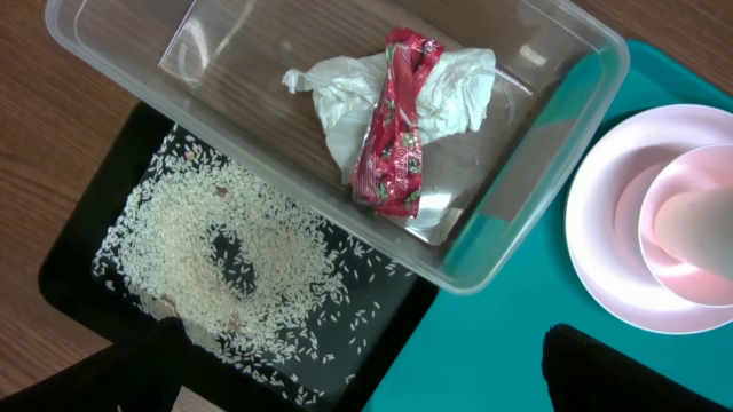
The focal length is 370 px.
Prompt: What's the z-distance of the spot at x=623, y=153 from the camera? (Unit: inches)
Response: roughly 12.1 inches

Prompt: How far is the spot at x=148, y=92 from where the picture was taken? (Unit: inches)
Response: roughly 8.9 inches

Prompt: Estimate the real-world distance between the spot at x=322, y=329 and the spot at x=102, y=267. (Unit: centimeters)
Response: roughly 19.8 centimeters

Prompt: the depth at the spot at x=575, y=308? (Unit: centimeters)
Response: roughly 32.3 centimeters

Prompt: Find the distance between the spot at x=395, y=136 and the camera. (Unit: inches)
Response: roughly 10.2 inches

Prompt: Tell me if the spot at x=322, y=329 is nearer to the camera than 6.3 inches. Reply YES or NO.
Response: NO

